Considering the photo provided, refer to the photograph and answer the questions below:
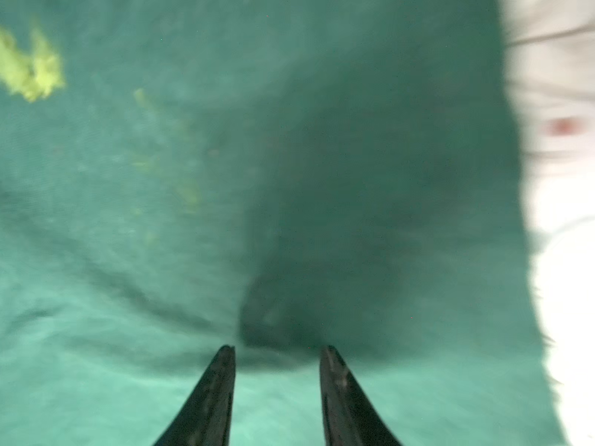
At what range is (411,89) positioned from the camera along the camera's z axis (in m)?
0.082

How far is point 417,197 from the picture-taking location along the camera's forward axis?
0.302ft

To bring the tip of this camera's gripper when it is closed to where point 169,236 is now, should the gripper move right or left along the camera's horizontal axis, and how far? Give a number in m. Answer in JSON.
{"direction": "left", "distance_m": 0.042}

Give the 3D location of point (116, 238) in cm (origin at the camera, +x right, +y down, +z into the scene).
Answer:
(-7.2, 0.6, 9.4)

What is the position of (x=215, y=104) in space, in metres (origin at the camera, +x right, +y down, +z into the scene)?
(-0.028, -0.037, 0.082)

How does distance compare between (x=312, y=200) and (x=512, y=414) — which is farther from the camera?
(x=512, y=414)

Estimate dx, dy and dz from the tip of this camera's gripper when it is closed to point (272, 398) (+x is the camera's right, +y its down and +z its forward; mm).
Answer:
(-4, 27, 22)

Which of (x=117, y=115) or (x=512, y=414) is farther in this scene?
(x=512, y=414)

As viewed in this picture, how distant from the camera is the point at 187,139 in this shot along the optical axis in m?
0.085

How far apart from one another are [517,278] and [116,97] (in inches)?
6.17

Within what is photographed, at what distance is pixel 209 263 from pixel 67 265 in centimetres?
5.9

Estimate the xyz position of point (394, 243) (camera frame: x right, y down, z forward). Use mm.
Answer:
(36, 7, 97)

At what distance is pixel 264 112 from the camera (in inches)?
3.27

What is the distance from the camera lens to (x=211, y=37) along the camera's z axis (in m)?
0.076

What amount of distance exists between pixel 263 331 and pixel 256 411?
4.2cm

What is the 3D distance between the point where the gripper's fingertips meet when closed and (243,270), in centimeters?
3.4

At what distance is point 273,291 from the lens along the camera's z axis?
0.334 feet

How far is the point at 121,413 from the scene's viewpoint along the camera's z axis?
0.120m

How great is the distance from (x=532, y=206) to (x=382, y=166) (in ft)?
0.177

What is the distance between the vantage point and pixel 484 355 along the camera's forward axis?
4.36 inches

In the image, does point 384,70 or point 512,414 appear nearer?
point 384,70

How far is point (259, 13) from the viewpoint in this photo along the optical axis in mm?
75

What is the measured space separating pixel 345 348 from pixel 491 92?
0.101 metres

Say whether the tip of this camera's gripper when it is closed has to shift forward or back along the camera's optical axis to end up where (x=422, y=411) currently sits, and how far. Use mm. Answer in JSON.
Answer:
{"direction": "forward", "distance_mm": 24}

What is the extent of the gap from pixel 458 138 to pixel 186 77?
0.092m
